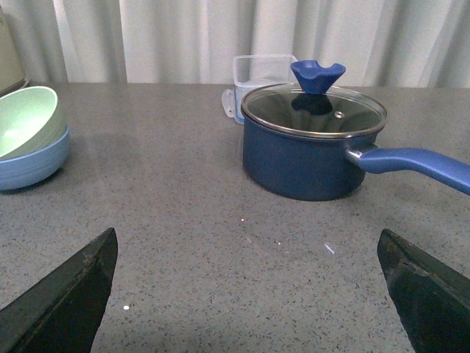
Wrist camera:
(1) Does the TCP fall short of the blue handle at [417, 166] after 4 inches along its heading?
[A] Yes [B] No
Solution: A
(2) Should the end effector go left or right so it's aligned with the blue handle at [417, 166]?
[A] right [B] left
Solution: A
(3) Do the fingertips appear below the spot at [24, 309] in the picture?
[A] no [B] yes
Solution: A
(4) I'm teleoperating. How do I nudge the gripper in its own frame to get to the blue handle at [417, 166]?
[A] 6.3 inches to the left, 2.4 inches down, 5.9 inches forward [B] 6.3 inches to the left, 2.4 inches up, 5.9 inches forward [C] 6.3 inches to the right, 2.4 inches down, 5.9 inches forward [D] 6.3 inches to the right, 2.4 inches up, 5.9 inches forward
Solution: C
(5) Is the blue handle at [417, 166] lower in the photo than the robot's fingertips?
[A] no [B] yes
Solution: A
